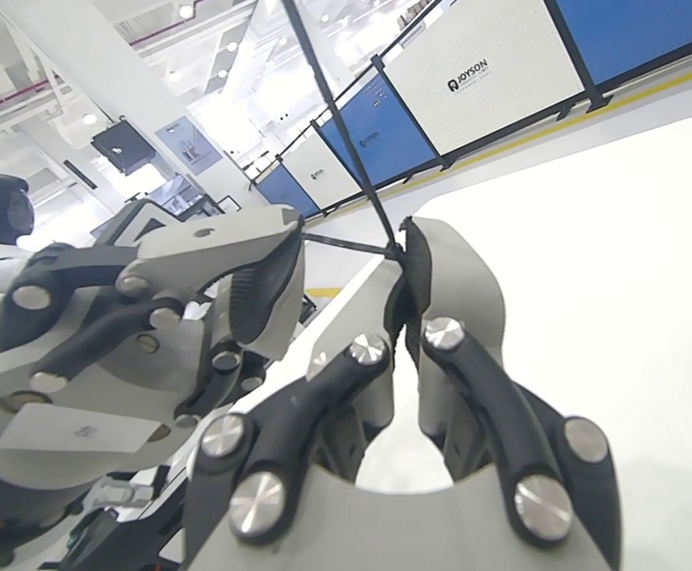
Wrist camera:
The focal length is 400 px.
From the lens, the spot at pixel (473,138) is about 2606 mm away.
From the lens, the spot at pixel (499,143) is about 2450 mm away.
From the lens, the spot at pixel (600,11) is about 1579 mm away.
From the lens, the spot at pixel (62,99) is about 6190 mm away.
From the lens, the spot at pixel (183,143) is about 4530 mm away.
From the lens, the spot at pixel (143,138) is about 4447 mm away.
